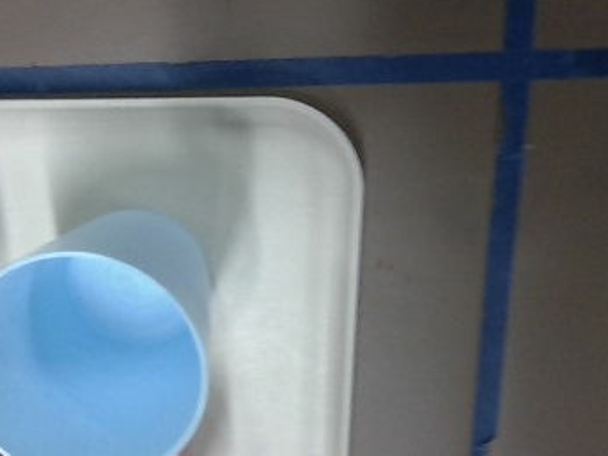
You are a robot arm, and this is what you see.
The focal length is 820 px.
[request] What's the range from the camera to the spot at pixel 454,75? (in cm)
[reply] The range from the camera to the spot at pixel 454,75 is 29.6 cm.
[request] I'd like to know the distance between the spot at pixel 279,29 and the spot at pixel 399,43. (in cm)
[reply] Measured in 3D, the distance from the spot at pixel 279,29 to the spot at pixel 399,43 is 4.2 cm.
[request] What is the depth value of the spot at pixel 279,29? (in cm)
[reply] The range from the camera to the spot at pixel 279,29 is 29.1 cm.
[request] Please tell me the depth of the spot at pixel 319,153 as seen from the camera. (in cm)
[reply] The photo places the spot at pixel 319,153 at a depth of 30.0 cm.
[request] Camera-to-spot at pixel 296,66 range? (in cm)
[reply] In this image, the depth of the spot at pixel 296,66 is roughly 29.5 cm.
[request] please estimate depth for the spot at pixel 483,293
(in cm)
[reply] The photo places the spot at pixel 483,293 at a depth of 32.0 cm.
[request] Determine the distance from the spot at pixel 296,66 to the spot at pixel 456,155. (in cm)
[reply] The 3D distance between the spot at pixel 296,66 and the spot at pixel 456,155 comes to 6.6 cm.
